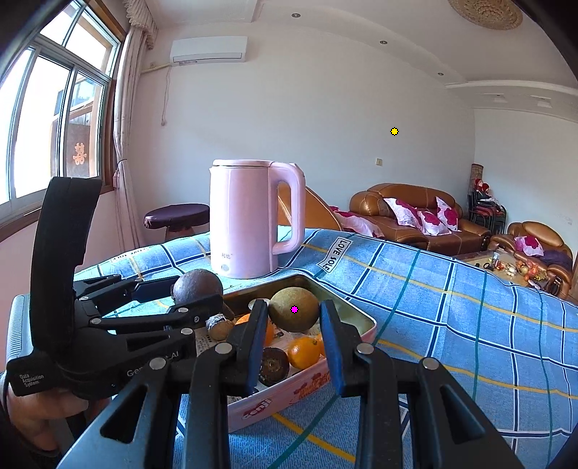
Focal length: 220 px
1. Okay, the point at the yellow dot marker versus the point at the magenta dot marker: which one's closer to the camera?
point at the magenta dot marker
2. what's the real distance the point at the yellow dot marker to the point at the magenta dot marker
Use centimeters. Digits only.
310.1
